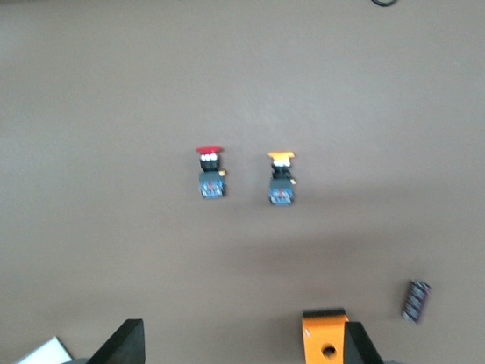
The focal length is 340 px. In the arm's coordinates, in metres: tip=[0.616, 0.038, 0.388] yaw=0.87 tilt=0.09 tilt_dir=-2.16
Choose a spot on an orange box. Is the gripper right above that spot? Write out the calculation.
Orange box: pixel (324, 324)
Going straight down, the gripper lands at: (281, 213)
Gap right in the image ≈ 0.067 m
Gap up in the image ≈ -0.167 m
Image right, in the arm's axes = (cos(yaw), sin(yaw)) = (cos(0.87), sin(0.87)) = (0.645, 0.764)
Image up, in the arm's axes = (-sin(yaw), cos(yaw)) = (-0.764, 0.645)
Move = gap right * image right + gap up * image up = 0.067 * (0.645, 0.764) + (-0.167) * (-0.764, 0.645) = (0.171, -0.057) m
Goal = tip + move = (0.616, 0.038) + (0.171, -0.057) = (0.787, -0.019) m
Length of the move = sqrt(0.171^2 + (-0.057)^2) = 0.180 m
Lined up (within 0.02 m)? 0.180 >= 0.02, so no
